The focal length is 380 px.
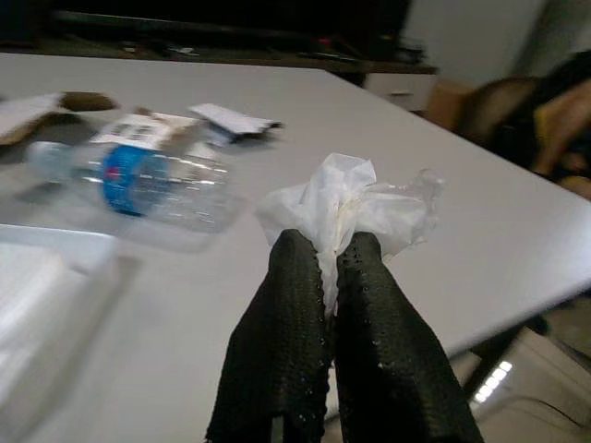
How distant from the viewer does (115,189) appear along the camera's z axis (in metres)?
0.271

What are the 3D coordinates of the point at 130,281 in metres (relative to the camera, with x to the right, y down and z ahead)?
(-0.104, 0.040, 0.234)

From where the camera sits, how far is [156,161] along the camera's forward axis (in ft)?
0.910

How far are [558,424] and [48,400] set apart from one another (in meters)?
1.197

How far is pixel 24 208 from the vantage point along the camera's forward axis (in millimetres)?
278

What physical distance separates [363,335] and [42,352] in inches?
7.18

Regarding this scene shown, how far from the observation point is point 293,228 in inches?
3.74

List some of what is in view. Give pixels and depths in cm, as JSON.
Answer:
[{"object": "crumpled white tissue", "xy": [355, 198], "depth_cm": 9.9}, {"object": "bottle", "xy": [138, 181], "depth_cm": 27.3}]

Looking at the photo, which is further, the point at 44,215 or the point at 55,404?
the point at 44,215

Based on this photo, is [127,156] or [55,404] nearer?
[55,404]

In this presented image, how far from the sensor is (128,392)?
0.577 feet

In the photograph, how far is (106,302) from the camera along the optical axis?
0.218 meters

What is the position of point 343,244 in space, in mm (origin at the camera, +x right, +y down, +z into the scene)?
(11, 6, 88)

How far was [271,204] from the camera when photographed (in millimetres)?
101

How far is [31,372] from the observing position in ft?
0.571

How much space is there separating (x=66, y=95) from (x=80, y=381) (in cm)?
27.9

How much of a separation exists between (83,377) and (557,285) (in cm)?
34.8

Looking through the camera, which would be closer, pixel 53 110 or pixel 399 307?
pixel 399 307
